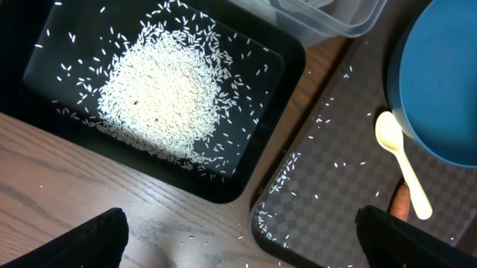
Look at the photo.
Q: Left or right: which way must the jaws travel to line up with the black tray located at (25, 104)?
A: Left
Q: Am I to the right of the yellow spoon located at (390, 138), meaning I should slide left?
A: No
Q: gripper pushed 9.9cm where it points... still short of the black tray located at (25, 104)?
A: Yes
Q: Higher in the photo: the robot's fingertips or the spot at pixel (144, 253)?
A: The robot's fingertips
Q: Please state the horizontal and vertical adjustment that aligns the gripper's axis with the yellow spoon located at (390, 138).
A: Right: 18.3cm, down: 6.1cm
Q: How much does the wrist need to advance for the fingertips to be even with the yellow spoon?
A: 19.1cm
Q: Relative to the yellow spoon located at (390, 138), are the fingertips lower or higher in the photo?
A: Lower
